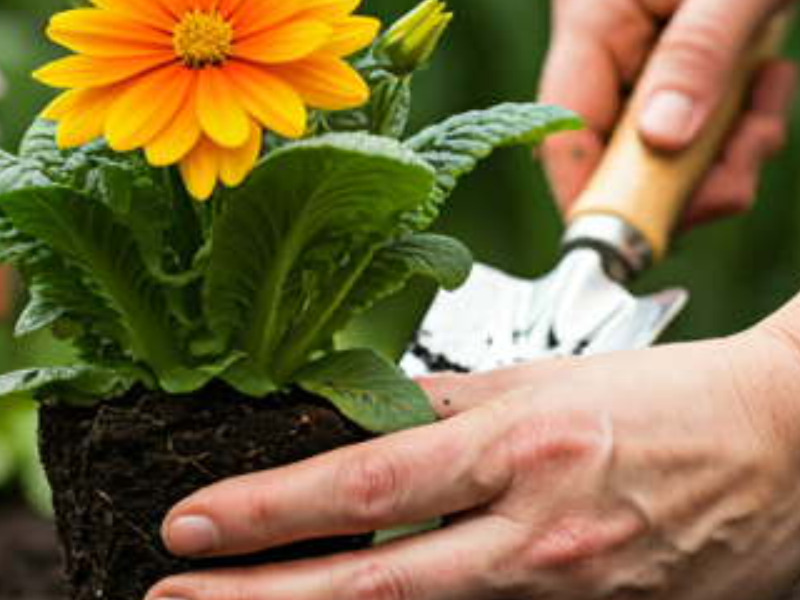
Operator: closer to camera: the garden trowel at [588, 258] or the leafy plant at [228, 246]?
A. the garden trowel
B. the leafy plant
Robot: B
